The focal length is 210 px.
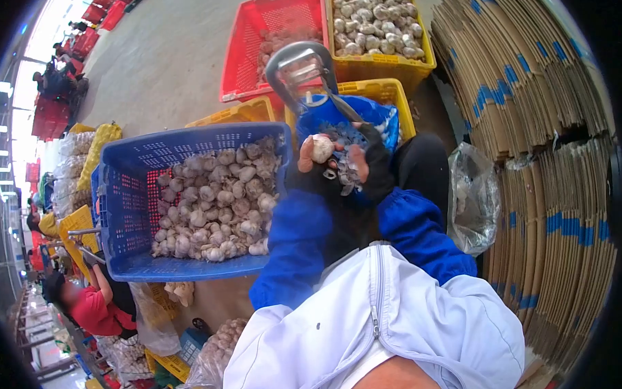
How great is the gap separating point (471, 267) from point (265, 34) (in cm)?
130.3

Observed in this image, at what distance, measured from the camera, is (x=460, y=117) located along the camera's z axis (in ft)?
2.224

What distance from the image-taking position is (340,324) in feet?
0.691

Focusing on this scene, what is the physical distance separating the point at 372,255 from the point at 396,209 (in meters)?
0.107

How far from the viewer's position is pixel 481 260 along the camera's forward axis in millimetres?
651

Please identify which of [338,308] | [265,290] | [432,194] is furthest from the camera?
[432,194]

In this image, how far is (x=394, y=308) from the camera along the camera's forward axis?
0.214 m

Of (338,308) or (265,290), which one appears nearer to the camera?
(338,308)

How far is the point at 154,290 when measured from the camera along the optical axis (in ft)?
3.286

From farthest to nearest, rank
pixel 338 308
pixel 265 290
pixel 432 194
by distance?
pixel 432 194
pixel 265 290
pixel 338 308

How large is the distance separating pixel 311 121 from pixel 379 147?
257 mm

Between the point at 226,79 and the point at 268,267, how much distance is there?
72.2 cm

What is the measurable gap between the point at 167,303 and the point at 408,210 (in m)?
1.540

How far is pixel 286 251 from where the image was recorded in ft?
1.231

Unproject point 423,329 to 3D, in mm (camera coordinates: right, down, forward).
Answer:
(127, 148, 174)

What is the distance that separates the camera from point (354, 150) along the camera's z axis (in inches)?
13.99

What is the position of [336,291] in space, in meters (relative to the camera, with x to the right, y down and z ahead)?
(0.034, 0.124, 0.248)

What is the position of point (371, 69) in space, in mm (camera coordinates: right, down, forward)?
(243, -496, 706)

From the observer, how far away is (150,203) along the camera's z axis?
0.654 meters

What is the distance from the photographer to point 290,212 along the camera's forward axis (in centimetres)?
37.7

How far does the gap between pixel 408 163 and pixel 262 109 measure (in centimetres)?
51.9
